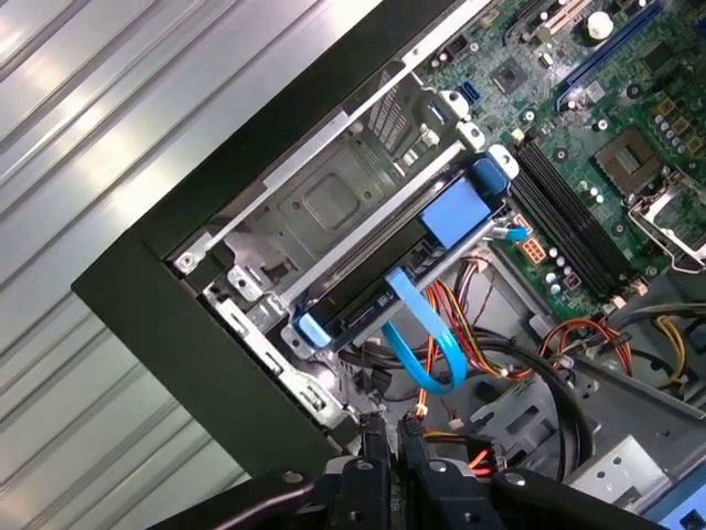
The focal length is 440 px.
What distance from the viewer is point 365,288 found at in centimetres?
20.3

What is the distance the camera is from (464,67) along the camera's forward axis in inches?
13.05

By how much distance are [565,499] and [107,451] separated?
0.375 meters

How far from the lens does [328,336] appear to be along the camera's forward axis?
197 mm

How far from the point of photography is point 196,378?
0.600 ft

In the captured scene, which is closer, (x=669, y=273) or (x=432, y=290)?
(x=432, y=290)

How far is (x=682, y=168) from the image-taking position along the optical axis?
0.344 metres

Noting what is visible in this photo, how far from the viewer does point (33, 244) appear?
0.345m

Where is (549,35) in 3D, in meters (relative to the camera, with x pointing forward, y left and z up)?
(0.321, -0.146, 0.174)

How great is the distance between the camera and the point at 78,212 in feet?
1.132

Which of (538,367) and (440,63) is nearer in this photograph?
(538,367)

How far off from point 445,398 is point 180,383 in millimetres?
244

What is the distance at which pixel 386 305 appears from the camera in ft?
0.684

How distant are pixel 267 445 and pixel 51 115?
0.317m

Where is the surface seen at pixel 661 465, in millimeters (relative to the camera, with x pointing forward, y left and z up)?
(218, -156, -98)

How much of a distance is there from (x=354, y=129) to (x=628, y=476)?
0.282 metres

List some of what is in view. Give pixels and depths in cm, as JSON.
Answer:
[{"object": "disk", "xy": [364, 299], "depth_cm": 20.3}]

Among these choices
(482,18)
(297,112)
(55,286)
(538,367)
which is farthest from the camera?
(55,286)
